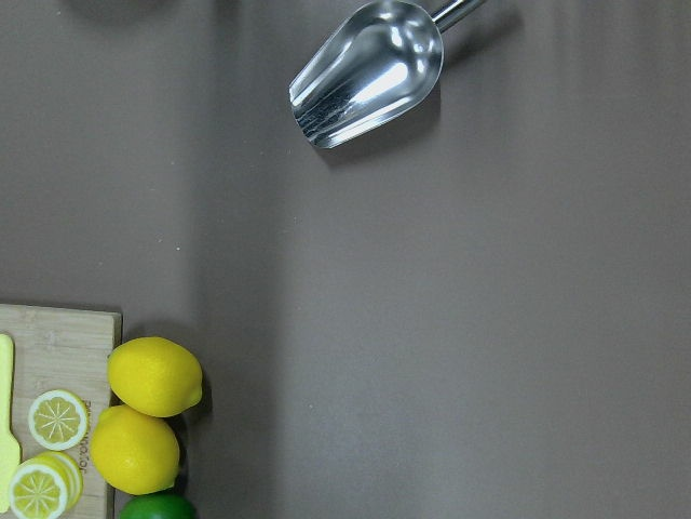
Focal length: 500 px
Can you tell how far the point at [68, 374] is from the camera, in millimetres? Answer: 489
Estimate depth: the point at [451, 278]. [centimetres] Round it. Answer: 47
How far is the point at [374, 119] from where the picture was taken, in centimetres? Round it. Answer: 45
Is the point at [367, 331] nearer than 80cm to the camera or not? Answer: yes
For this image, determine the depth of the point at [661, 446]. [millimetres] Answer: 456
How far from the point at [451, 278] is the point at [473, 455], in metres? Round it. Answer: 0.17
